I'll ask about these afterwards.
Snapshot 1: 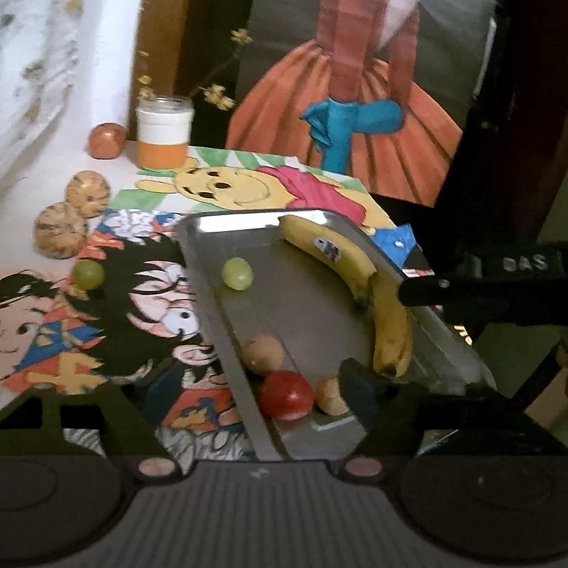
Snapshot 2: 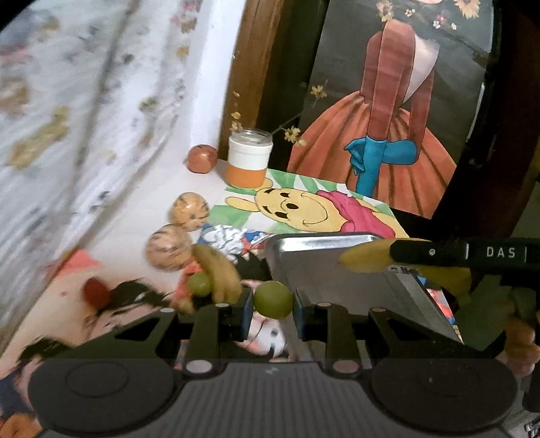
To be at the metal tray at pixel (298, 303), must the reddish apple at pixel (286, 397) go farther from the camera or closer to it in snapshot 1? Farther
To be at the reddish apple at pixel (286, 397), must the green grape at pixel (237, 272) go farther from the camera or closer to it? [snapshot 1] Closer
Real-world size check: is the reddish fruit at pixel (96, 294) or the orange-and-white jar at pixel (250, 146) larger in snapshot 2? The orange-and-white jar
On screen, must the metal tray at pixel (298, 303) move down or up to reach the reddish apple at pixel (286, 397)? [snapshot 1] Down
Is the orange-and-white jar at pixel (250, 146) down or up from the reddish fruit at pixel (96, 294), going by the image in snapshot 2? Up
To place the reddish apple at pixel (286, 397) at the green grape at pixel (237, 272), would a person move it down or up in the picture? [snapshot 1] Up
